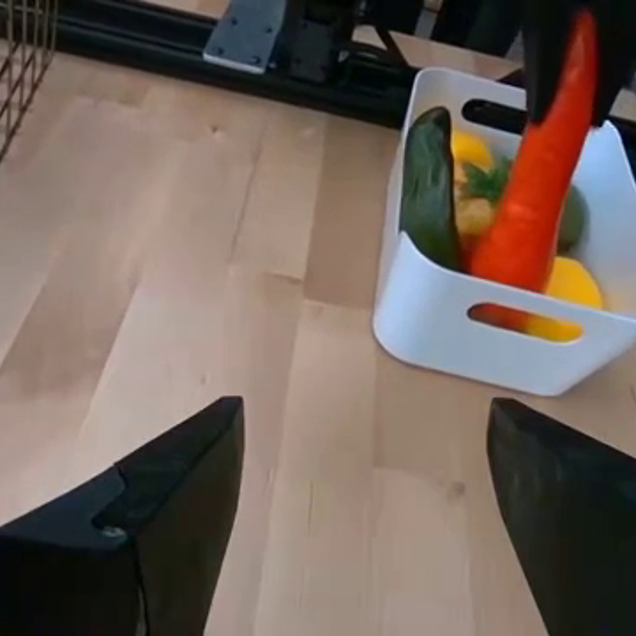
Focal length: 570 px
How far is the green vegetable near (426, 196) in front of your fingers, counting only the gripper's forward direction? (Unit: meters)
Approximately 0.205 m.

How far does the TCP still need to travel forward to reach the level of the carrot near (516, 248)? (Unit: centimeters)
That'd be 17.1 cm.

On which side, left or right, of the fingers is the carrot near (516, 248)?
Should be right.

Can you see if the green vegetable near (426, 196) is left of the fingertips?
no

